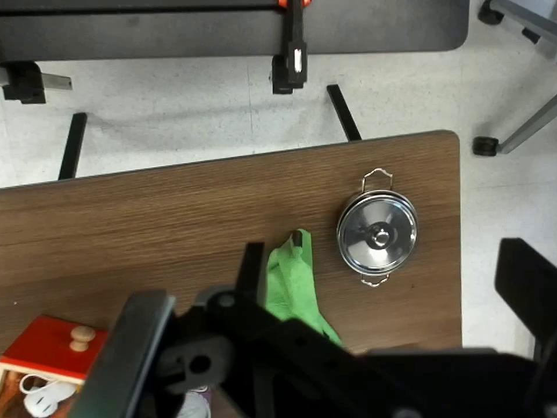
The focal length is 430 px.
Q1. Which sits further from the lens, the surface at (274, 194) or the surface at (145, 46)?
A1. surface at (274, 194)

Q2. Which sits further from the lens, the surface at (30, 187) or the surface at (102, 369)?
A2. surface at (30, 187)

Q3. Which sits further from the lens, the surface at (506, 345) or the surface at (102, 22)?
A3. surface at (506, 345)

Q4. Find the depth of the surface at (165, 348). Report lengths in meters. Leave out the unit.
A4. 0.101

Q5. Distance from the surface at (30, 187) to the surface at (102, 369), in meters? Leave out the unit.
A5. 0.435

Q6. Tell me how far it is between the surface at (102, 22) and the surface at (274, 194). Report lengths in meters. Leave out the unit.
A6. 0.231

